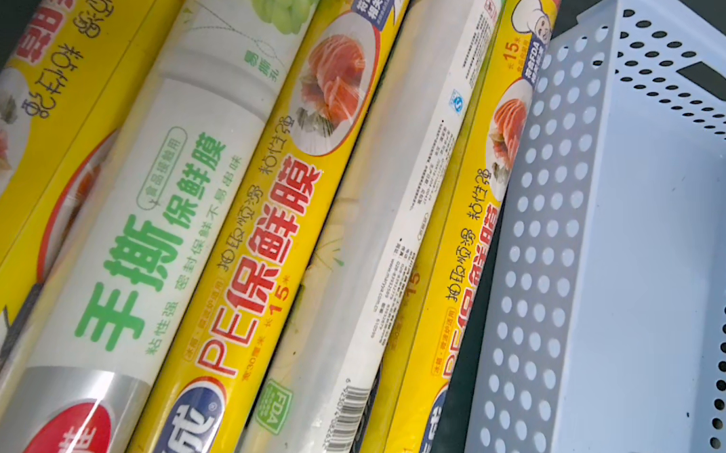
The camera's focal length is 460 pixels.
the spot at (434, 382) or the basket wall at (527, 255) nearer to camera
the spot at (434, 382)
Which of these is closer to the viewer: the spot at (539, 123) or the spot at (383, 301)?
the spot at (383, 301)
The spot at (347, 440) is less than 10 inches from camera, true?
yes
